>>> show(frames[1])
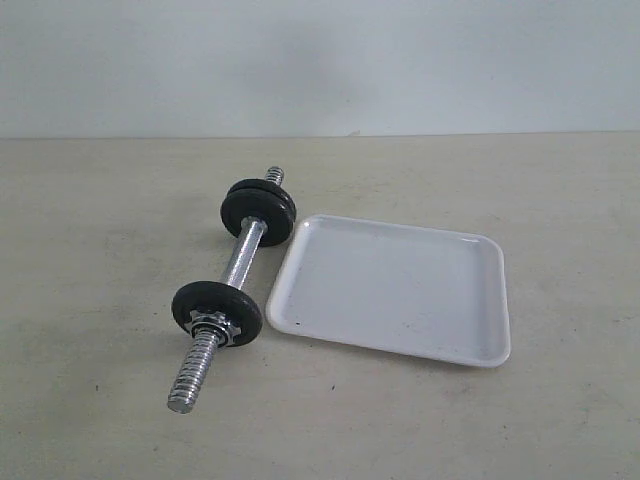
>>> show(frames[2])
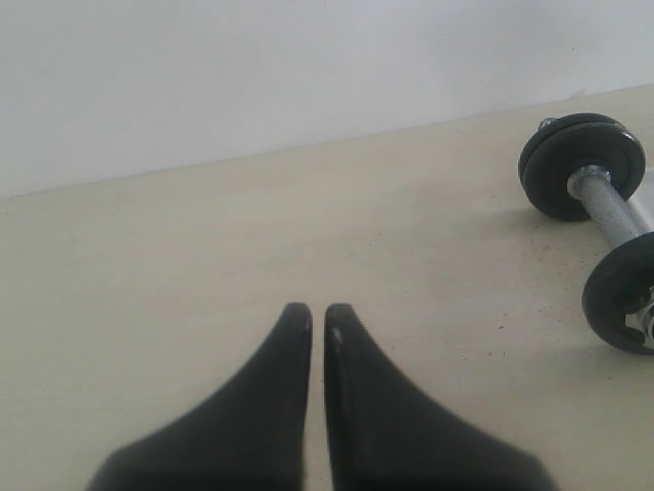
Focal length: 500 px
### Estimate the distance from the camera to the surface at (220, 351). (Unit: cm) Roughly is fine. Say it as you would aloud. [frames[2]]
thirty-eight centimetres

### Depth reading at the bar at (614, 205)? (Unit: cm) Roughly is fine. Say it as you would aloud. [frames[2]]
thirty-six centimetres

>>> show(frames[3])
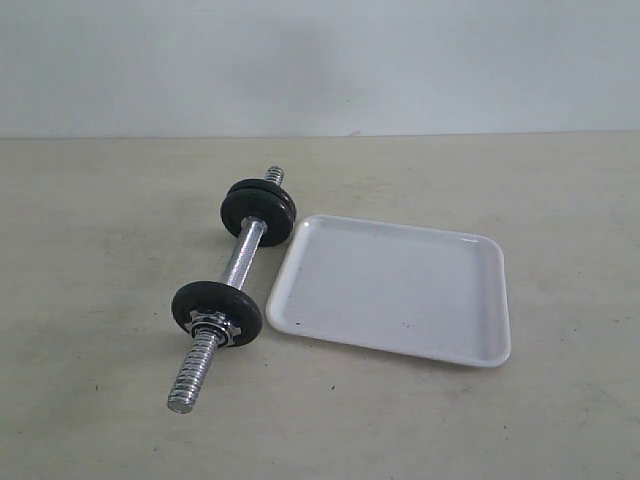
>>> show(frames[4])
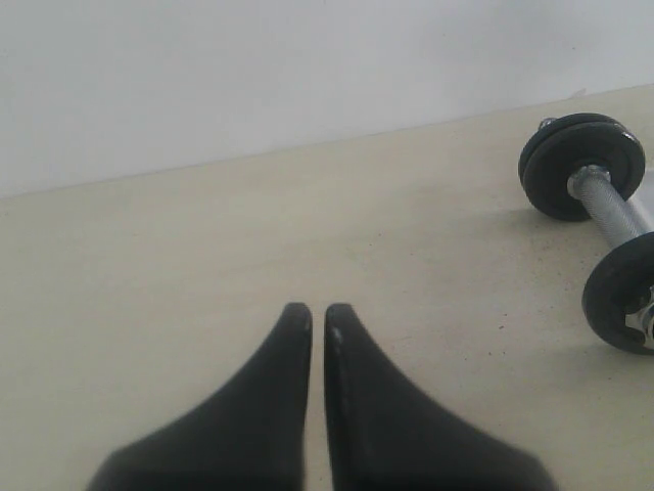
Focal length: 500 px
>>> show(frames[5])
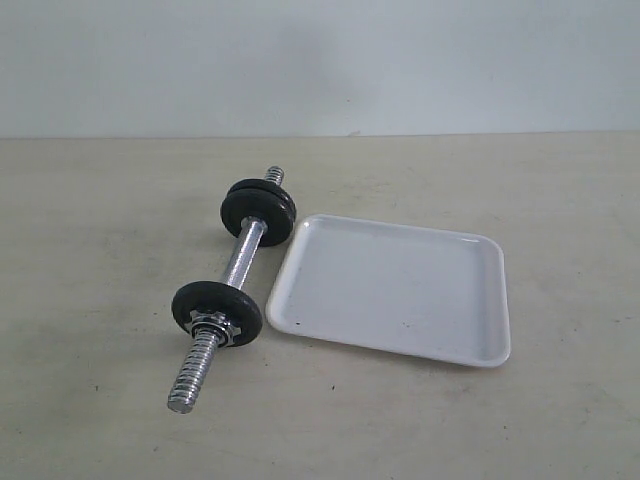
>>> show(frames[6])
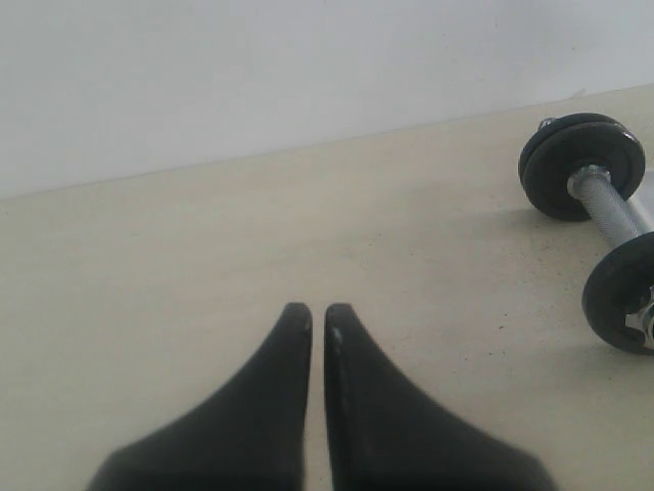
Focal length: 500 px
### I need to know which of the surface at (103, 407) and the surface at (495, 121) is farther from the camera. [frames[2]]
the surface at (495, 121)

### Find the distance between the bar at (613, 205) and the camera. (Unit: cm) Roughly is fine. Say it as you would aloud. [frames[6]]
thirty-six centimetres

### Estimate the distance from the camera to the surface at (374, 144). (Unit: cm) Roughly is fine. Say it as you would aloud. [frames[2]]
sixty-four centimetres

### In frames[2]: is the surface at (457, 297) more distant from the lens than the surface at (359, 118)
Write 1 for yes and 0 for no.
0

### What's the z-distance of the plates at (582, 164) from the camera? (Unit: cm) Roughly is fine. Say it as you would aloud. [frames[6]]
forty centimetres

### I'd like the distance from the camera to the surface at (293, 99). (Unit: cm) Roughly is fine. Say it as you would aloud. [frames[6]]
sixty-three centimetres

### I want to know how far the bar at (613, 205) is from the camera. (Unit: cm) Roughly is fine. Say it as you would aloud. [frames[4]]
thirty-six centimetres

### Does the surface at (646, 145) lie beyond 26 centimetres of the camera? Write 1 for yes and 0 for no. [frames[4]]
1

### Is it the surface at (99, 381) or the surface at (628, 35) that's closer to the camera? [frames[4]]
the surface at (99, 381)

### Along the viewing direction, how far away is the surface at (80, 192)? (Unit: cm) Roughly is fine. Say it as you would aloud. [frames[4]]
sixty-seven centimetres

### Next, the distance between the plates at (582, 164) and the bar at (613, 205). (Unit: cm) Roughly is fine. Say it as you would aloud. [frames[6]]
six centimetres

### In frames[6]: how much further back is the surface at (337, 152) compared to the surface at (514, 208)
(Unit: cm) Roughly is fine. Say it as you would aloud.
eighteen centimetres

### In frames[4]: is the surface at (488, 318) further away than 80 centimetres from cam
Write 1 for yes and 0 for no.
0

